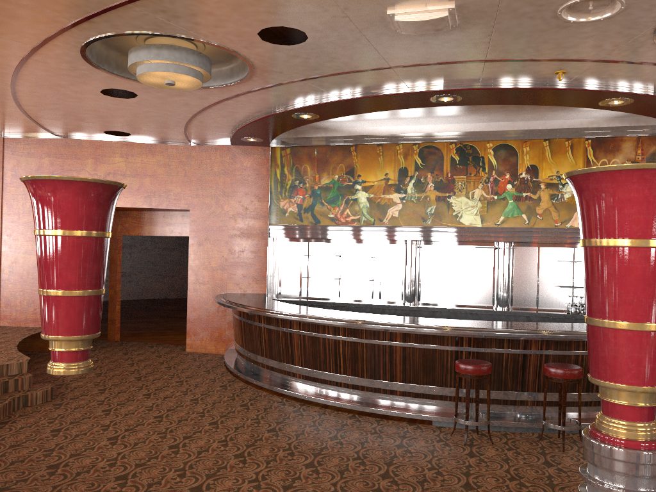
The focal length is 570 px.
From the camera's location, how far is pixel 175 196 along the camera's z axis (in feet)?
32.1

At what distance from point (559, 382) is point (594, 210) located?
4423 mm

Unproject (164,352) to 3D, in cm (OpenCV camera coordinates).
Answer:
(-279, 168, 971)

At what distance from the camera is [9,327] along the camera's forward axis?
30.7ft

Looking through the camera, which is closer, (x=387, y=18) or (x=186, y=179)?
(x=387, y=18)

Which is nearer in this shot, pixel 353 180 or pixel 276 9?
pixel 276 9

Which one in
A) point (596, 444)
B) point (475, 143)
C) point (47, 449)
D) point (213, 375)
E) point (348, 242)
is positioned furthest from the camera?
point (348, 242)

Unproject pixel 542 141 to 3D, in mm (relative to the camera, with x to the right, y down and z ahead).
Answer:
(3208, -1672, 8480)

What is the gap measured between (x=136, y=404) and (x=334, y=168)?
192 inches

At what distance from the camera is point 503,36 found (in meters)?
4.73

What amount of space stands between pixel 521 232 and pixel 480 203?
75cm

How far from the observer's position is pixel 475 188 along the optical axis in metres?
8.75

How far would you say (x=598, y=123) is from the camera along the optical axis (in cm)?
821

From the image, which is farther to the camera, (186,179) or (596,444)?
(186,179)

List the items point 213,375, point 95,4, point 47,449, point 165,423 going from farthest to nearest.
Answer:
point 213,375 > point 165,423 > point 47,449 > point 95,4

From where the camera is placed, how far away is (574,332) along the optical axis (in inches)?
224

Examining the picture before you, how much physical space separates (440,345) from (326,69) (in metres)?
3.07

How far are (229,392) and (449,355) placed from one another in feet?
9.21

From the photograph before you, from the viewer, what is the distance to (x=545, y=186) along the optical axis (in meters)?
8.46

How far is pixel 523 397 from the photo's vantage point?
590 centimetres

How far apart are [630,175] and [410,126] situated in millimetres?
7694

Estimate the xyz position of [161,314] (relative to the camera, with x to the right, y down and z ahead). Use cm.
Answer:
(-461, 167, 1570)

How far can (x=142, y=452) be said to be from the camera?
491 cm
